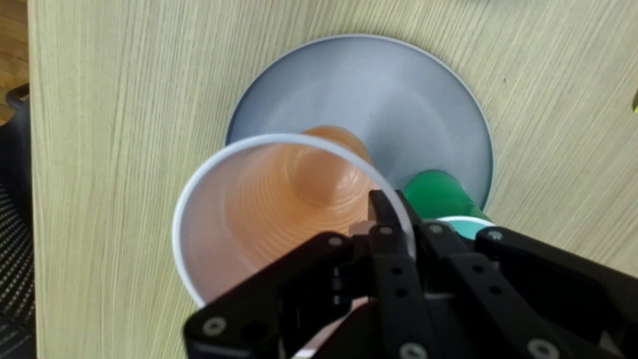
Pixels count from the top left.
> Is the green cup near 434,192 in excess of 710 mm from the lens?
no
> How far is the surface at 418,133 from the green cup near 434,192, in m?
0.074 m
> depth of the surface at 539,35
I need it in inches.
11.9 in
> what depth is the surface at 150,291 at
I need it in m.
0.470 m
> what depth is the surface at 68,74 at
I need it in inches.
14.6 in
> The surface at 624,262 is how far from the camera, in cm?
36.8 cm
